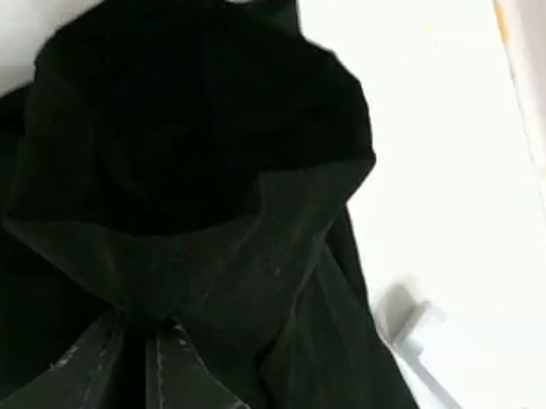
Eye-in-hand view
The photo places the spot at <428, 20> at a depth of 39.0 cm.
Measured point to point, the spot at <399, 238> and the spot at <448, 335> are 6.4 cm apart.
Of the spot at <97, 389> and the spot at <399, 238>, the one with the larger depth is the spot at <399, 238>.
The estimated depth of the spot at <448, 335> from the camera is 41.3 cm.
